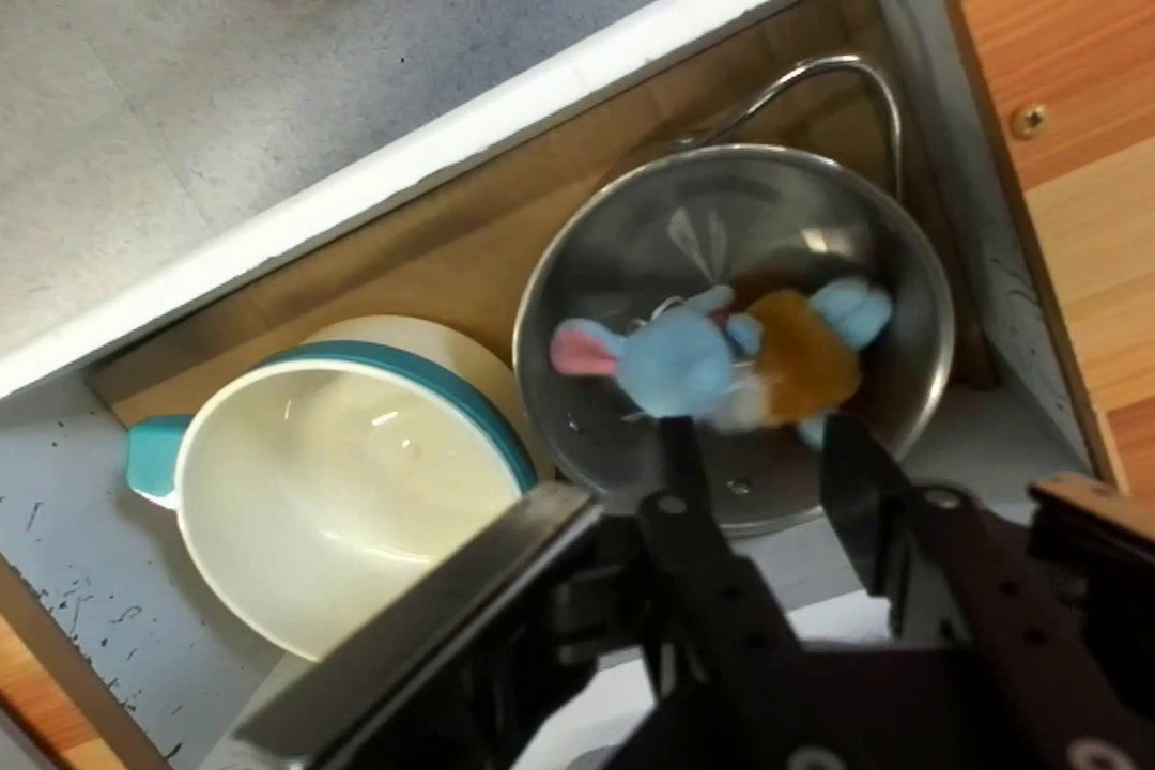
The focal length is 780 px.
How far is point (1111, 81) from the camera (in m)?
0.167
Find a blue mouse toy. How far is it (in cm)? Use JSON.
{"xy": [674, 369], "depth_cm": 26.5}
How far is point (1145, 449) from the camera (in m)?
0.194
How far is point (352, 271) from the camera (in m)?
0.298
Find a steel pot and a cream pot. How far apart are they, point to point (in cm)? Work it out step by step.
Steel pot: at (628, 251), depth ≈ 25.9 cm
Cream pot: at (344, 471), depth ≈ 32.4 cm
Difference across the image ≈ 14.3 cm
Depth difference = 32.4 - 25.9 = 6.5 cm
Straight-line distance = √(difference across the image² + depth difference²) = √(14.3² + 6.5²) = 15.7 cm
